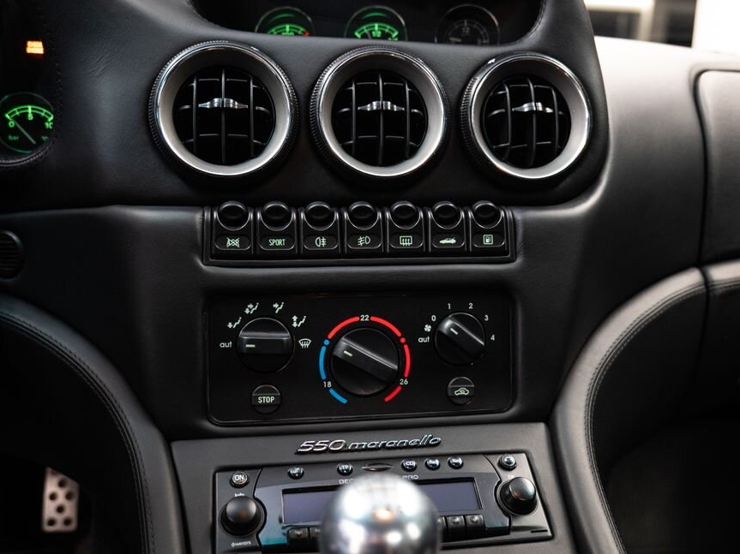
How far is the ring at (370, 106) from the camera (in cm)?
46.1
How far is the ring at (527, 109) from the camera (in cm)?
47.7
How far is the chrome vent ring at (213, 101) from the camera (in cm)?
45.0
